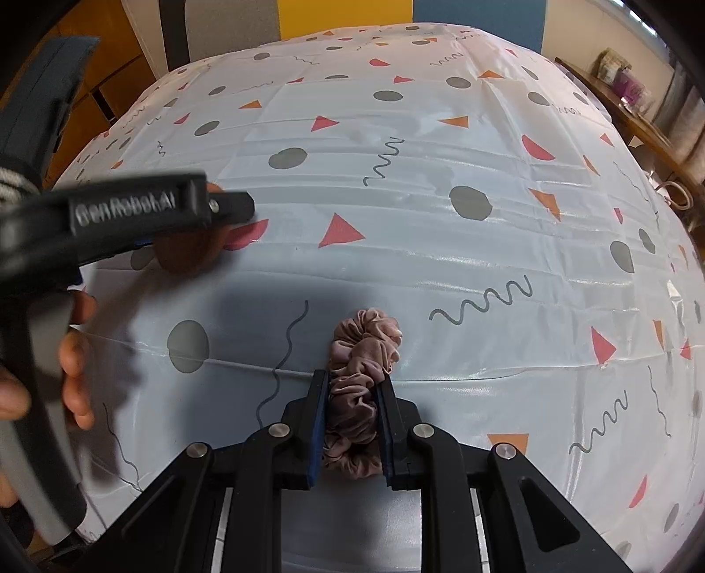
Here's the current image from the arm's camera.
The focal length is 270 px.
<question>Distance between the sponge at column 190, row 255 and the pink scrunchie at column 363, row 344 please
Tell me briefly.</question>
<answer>About 10.3 cm.</answer>
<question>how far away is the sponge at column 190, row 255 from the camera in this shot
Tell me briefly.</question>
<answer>12.6 cm.</answer>
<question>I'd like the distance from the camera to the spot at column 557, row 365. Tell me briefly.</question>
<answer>Roughly 11.7 cm.</answer>
